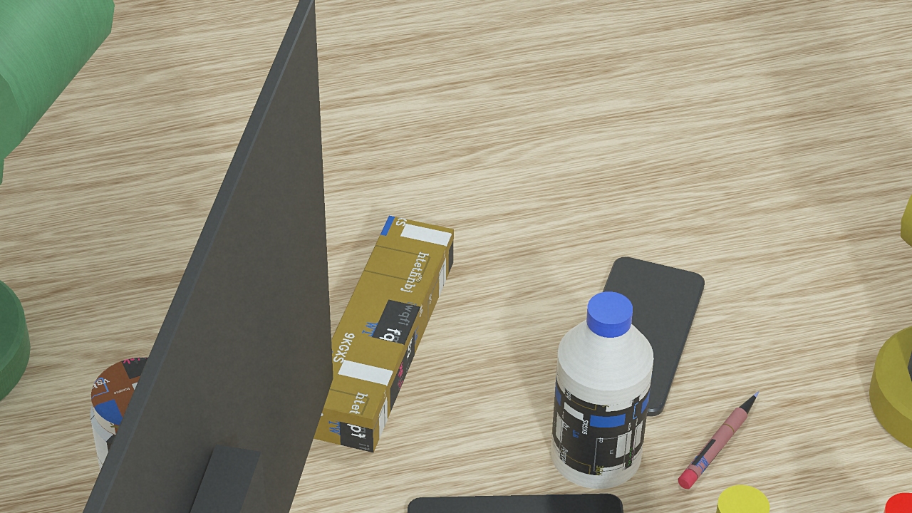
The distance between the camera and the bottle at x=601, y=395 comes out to 1.31 meters.
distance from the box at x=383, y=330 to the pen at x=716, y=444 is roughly 0.25 meters
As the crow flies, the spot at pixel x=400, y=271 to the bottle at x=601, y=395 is 0.23 meters.
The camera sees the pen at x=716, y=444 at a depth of 1.40 meters.
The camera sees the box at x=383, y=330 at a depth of 1.43 meters.
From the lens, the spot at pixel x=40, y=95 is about 1.16 meters away.
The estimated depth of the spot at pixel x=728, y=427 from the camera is 1.41 meters.
